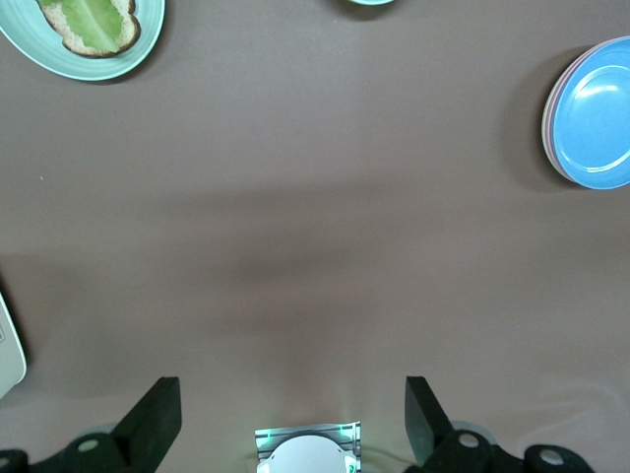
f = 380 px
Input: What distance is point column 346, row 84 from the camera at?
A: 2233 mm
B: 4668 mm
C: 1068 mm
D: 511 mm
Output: D
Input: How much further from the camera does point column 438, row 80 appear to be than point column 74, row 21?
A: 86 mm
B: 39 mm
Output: A
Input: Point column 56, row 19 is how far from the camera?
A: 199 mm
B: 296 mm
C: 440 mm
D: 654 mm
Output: C
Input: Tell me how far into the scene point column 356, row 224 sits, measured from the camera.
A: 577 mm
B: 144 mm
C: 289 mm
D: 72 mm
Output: A
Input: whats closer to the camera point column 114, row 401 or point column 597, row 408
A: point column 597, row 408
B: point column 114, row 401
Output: B
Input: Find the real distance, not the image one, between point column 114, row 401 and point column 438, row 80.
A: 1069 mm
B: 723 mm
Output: B
